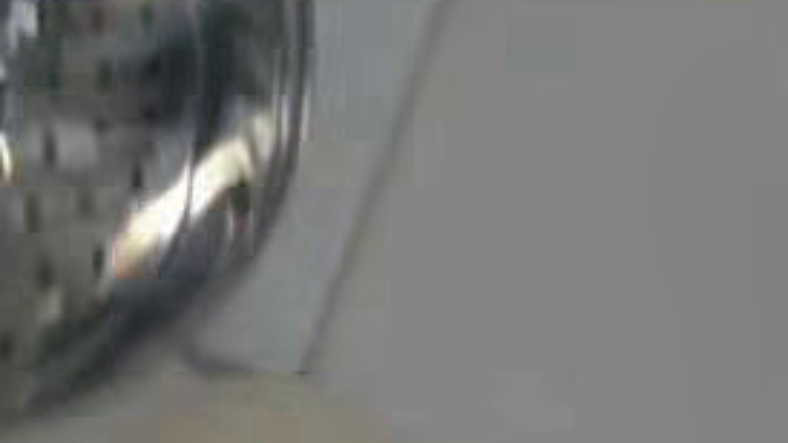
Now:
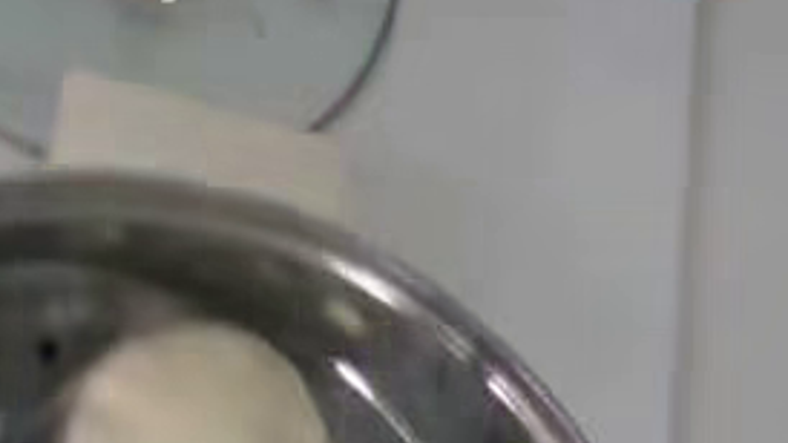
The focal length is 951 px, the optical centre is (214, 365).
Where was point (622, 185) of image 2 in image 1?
[380, 11]
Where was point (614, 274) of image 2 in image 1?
[355, 69]
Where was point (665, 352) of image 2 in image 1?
[375, 144]
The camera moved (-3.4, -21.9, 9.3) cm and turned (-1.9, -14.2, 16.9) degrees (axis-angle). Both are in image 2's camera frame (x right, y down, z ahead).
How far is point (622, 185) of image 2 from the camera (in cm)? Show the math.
Same point in image 1: (380, 11)
Lens distortion: small
Corrected for the turn = (380, 11) rotated by (1.9, 14.2, -16.9) degrees = (511, -121)
Shift in y = -121 − 185 = -306 px
Pixels from centre = -121 − 365 = -486 px
Depth = (focal length × move down − pixels from centre × move ahead) ÷ shift = (951 × (-21.9) − (-486) × 9.3) ÷ (-306) = (-20826.9 − (-4519.8)) ÷ (-306) = -16307.1 ÷ (-306) = 53.3 cm
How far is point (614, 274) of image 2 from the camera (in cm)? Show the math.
Same point in image 1: (355, 69)
Lens distortion: small
Corrected for the turn = (355, 69) rotated by (1.9, 14.2, -16.9) degrees = (503, -51)
Shift in y = -51 − 274 = -325 px
Pixels from centre = -51 − 365 = -416 px
Depth = (focal length × move down − pixels from centre × move ahead) ÷ shift = (951 × (-21.9) − (-416) × 9.3) ÷ (-325) = (-20826.9 − (-3868.8)) ÷ (-325) = -16958.1 ÷ (-325) = 52.2 cm
